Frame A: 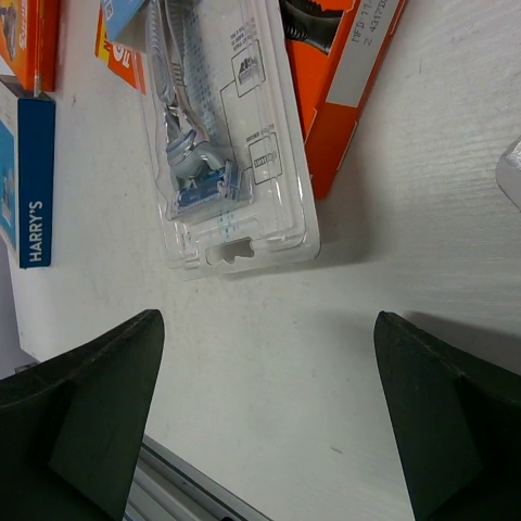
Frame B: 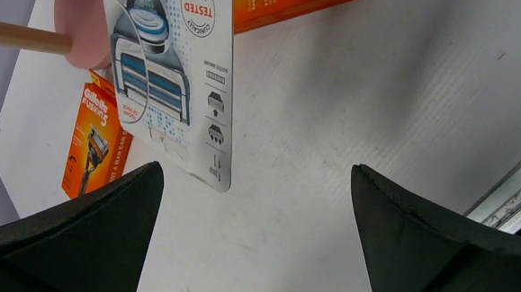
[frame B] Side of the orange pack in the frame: left.
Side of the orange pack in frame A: left.
